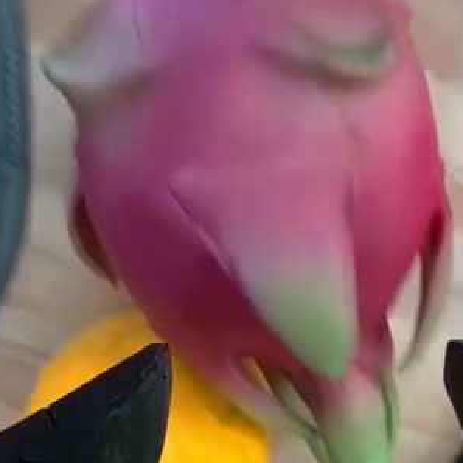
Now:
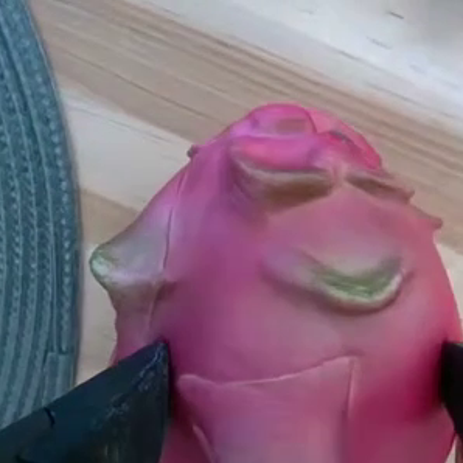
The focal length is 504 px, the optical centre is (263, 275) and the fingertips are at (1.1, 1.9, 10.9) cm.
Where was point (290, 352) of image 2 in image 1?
[291, 134]
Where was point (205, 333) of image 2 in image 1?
[197, 122]
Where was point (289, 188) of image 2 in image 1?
out of view
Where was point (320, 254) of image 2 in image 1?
[314, 21]
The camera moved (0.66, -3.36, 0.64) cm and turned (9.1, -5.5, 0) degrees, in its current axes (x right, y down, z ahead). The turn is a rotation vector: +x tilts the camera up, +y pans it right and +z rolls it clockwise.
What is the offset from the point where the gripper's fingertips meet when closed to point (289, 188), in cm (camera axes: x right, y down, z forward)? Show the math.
Same point in image 1: out of view, so can't triangulate
Estimated depth ~ 9.7 cm
Right of the camera = (x - centre x) * depth / focal length = (289 - 263) * 9.7 / 504 = 0.5 cm
Down from the camera = (y - centre y) * depth / focal length = (188 - 275) * 9.7 / 504 = -1.7 cm
From the fingertips = (right, down, depth) - fingertips = (0.5, -1.7, 9.7) - (1.1, 1.9, 10.9) = (-0.6, -3.6, -1.2) cm
If I closed now, would that point be between the fingertips? no
